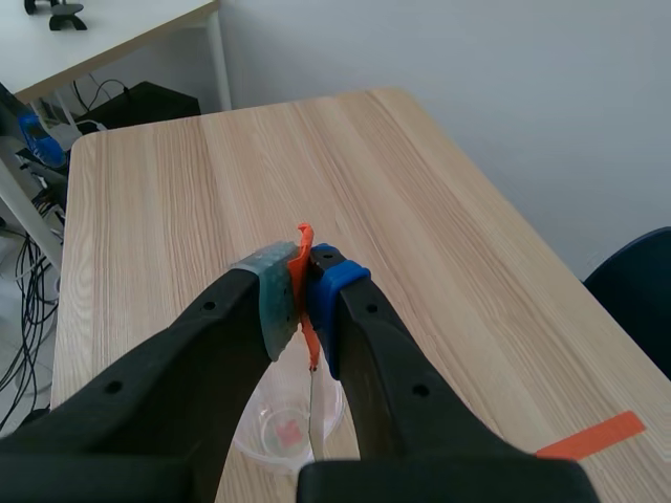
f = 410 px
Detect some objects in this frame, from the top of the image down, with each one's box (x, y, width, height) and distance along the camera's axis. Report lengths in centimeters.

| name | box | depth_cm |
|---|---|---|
| white desk | [0, 0, 231, 270] | 86.8 |
| black box | [77, 82, 123, 52] | 128.8 |
| dark blue chair | [584, 227, 87, 151] | 52.1 |
| clear plastic cup | [234, 333, 110, 141] | 37.5 |

